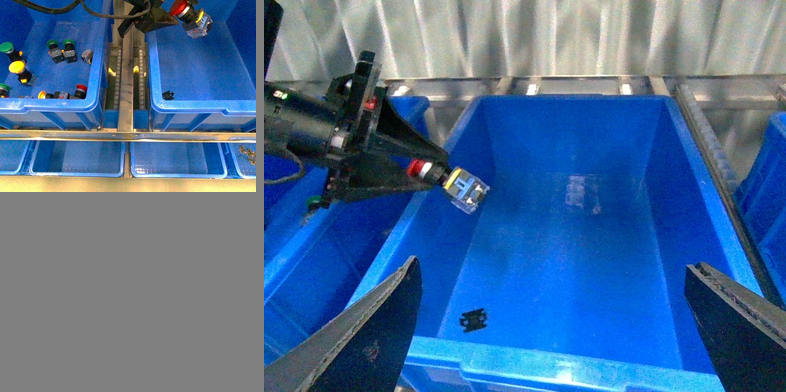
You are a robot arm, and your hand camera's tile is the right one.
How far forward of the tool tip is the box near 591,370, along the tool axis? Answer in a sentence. Depth-wise, along the approach, the box near 591,370 lies in front of the fingers by 6.0 centimeters.
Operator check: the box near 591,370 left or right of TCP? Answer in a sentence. Compared with the jaws, the box near 591,370 is off to the right.
